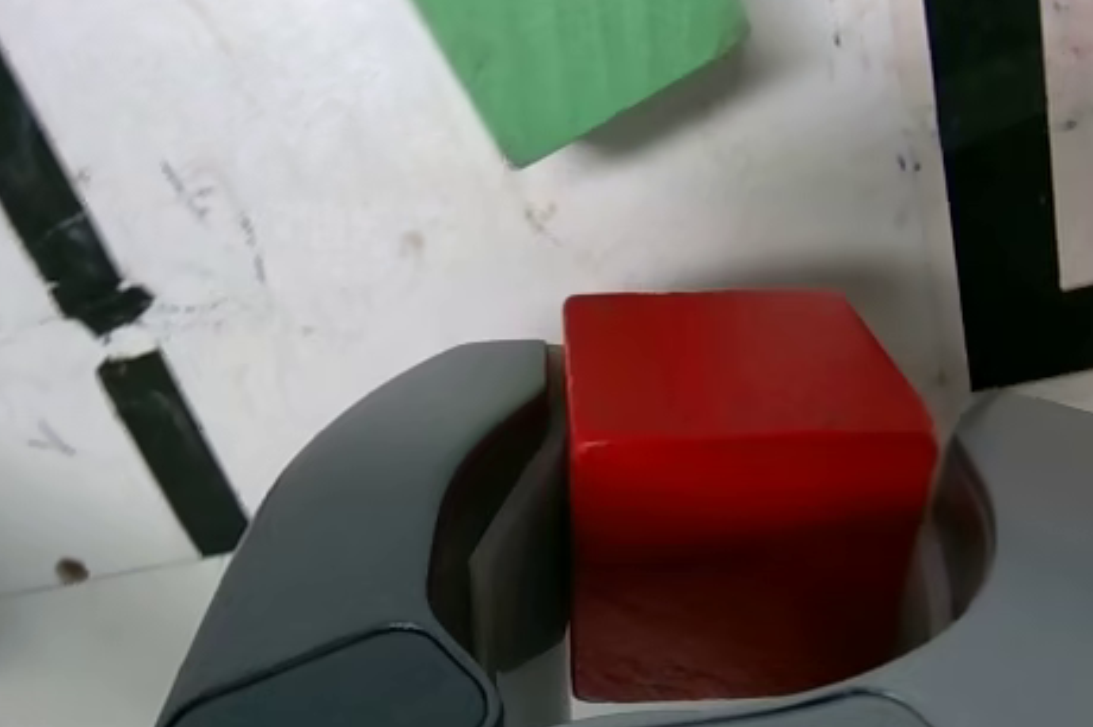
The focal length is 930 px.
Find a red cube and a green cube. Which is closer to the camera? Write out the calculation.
Red cube: pixel (744, 481), depth ≈ 9.4 cm
Green cube: pixel (564, 5), depth ≈ 13.4 cm
Depths: 9.4 < 13.4
Closer to the camera: red cube
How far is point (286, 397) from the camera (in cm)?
21.8
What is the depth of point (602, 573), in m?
0.102
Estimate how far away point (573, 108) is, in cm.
14.0
